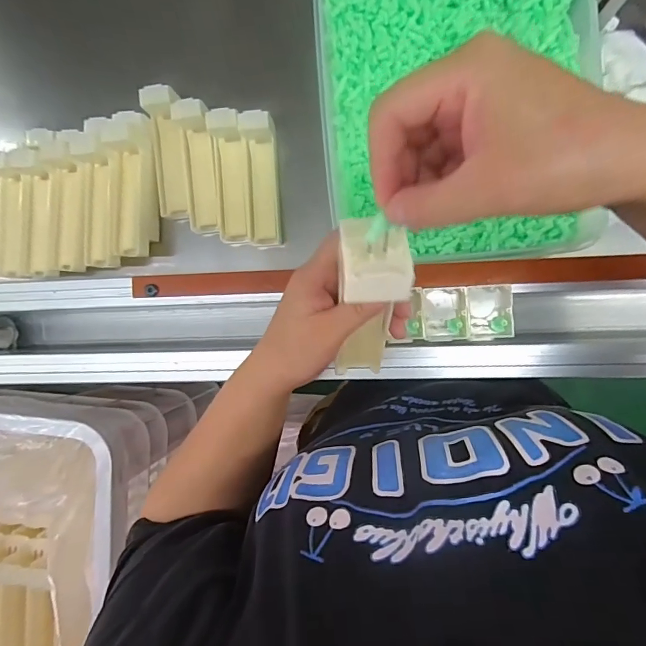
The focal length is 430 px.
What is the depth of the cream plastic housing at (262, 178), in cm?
49.4
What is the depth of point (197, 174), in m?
0.485
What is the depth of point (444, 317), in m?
0.356
